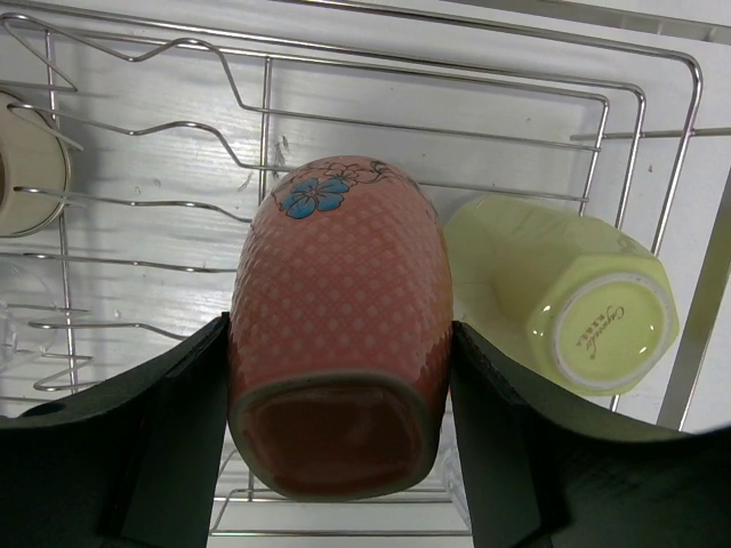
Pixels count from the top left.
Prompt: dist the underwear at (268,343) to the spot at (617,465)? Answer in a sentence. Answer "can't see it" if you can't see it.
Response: can't see it

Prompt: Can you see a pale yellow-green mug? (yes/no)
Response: yes

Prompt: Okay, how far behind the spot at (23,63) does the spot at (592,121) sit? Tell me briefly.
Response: Around 39 mm, I think.

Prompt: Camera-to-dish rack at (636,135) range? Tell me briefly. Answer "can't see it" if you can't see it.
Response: 264 mm from the camera.

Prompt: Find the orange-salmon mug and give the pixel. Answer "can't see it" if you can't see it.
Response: (337,274)

